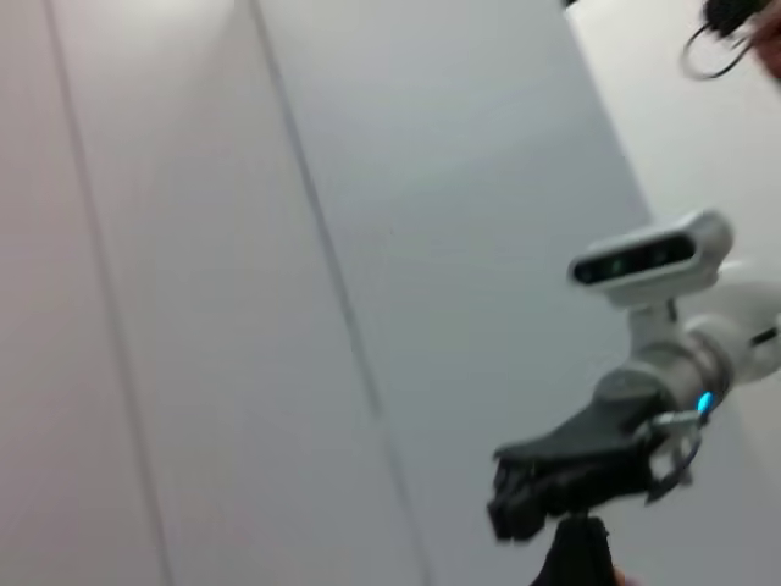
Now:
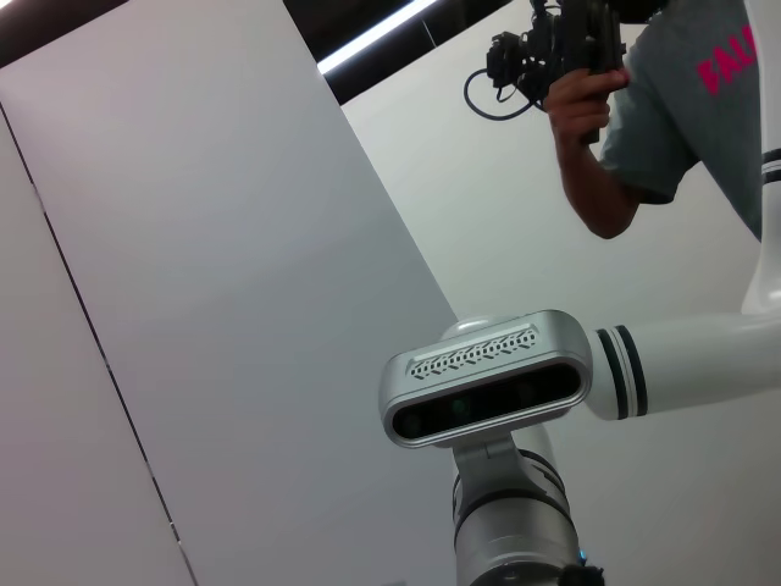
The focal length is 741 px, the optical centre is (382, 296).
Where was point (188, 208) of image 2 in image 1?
[414, 94]
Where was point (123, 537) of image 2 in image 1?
[342, 376]
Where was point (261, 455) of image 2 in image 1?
[461, 325]
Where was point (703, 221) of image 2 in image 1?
out of view
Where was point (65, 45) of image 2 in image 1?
out of view
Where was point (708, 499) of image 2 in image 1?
out of view
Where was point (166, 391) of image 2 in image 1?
[384, 260]
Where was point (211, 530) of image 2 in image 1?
[414, 383]
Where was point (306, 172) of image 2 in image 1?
[528, 60]
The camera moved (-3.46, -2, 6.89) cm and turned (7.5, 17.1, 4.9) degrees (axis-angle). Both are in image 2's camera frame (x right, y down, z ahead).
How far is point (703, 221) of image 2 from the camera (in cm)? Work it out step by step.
Match in image 1: out of view, so can't triangulate
Depth by eye ~ 188.8 cm
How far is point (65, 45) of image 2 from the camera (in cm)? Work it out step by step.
Match in image 1: out of view, so can't triangulate
Depth by eye ~ 100.0 cm
